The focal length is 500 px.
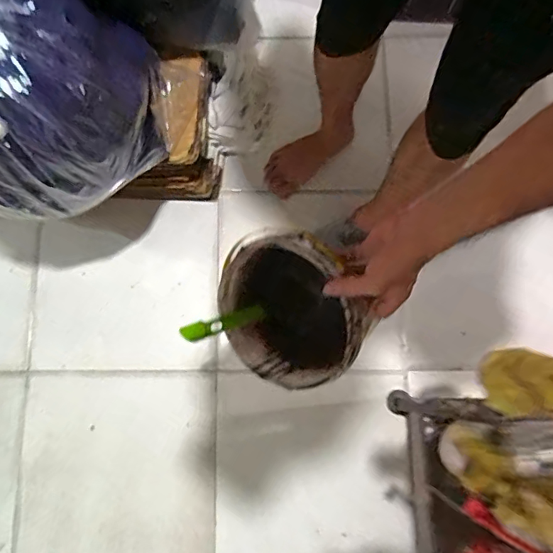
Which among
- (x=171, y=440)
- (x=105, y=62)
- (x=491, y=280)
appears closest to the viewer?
(x=105, y=62)

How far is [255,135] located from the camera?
3.712 ft

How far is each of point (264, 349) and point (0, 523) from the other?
69.6 centimetres

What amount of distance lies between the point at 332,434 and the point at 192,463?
294 millimetres

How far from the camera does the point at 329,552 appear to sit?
3.309ft

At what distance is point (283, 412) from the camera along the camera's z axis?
3.486 ft

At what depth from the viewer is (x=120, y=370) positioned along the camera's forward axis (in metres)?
1.058

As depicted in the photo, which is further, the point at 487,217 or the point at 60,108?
the point at 60,108

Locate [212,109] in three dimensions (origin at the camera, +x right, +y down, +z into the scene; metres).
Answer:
(-0.140, -0.356, 1.042)

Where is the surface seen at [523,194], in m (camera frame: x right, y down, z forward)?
(0.213, -0.072, 0.451)

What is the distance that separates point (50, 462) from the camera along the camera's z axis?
3.296 ft

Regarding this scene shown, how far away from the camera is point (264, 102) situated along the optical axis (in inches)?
45.35

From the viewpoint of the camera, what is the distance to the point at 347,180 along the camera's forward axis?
1.258m

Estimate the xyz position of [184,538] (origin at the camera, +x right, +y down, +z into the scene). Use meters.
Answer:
(-0.187, 0.518, 0.993)

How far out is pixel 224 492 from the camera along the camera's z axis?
1.009m

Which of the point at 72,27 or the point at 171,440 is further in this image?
the point at 171,440

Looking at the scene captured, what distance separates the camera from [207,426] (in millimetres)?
1036

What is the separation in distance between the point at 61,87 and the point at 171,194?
0.462 meters

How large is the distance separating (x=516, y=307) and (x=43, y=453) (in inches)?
41.58

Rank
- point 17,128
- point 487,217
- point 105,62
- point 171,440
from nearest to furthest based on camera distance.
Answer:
1. point 487,217
2. point 17,128
3. point 105,62
4. point 171,440

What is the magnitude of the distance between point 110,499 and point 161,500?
0.104 meters

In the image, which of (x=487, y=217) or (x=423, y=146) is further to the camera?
(x=423, y=146)

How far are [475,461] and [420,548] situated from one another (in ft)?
1.704
